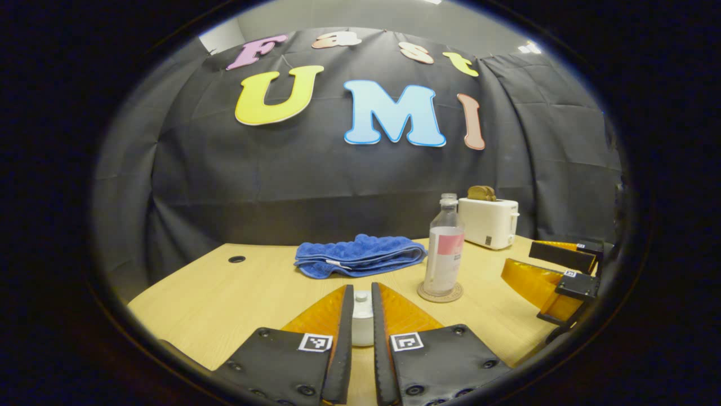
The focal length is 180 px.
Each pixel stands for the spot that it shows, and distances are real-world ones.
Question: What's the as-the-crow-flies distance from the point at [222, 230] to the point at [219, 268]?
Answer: 24.8 centimetres.

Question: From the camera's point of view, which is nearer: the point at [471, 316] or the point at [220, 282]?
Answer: The point at [471, 316].

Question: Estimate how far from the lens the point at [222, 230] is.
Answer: 54.3 centimetres.

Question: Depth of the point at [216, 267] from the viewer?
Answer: 36.3 centimetres.

